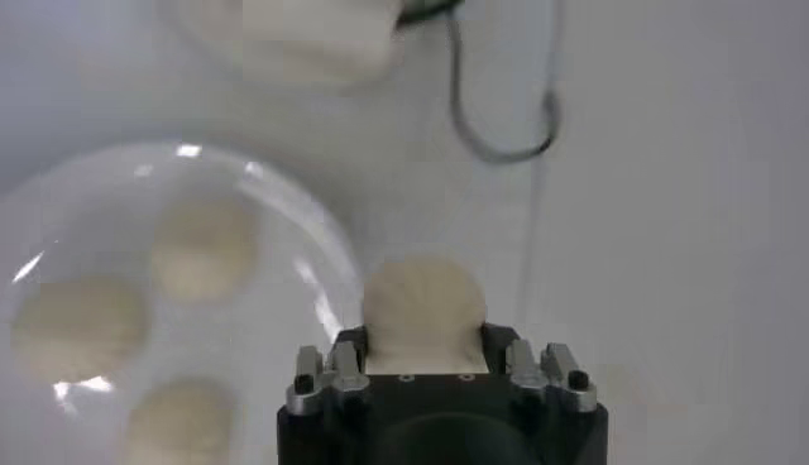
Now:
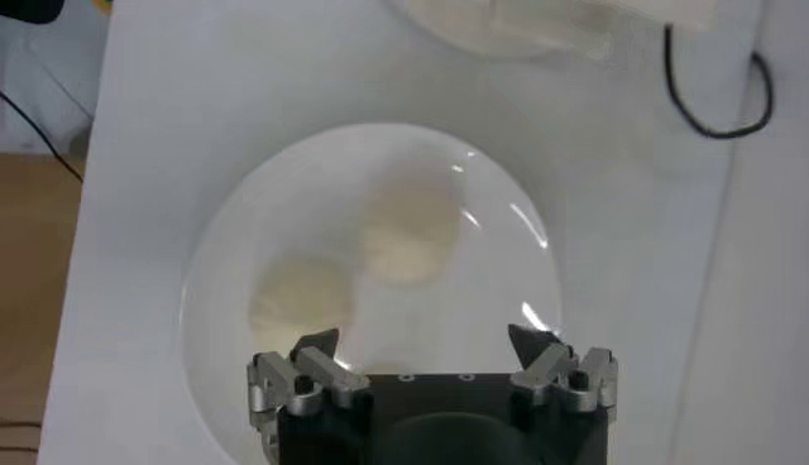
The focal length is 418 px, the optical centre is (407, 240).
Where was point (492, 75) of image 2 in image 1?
[294, 99]
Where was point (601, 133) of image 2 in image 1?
[409, 152]
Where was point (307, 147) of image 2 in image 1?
[83, 166]
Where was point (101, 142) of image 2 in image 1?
out of view
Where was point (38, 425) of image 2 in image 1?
out of view
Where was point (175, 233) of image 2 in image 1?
out of view
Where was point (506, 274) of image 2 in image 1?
[314, 286]
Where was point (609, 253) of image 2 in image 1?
[427, 263]
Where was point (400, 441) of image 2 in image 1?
on the gripper
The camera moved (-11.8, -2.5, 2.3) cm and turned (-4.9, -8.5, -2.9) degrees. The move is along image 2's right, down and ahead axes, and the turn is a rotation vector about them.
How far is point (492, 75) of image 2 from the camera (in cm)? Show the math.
Match in image 1: (294, 99)
Lens distortion: small
Corrected for the turn = (294, 99) rotated by (4.9, 8.5, 2.9) degrees = (364, 58)
Shift in x = 364 - 492 = -128 px
Pixels from centre = 364 - 407 = -43 px
Depth = (focal length · move right - pixels from centre · move ahead) / shift = (418 · (-11.8) - (-43) · 2.3) / (-128) = (-4932.4 - (-98.9)) / (-128) = -4833.5 / (-128) = 37.8 cm
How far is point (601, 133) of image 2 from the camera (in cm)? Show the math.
Match in image 1: (409, 152)
Lens distortion: small
Corrected for the turn = (409, 152) rotated by (4.9, 8.5, 2.9) degrees = (478, 114)
Shift in x = 478 - 601 = -123 px
Pixels from centre = 478 - 407 = 71 px
Depth = (focal length · move right - pixels from centre · move ahead) / shift = (418 · (-11.8) - 71 · 2.3) / (-123) = (-4932.4 - 163.3) / (-123) = -5095.7 / (-123) = 41.4 cm
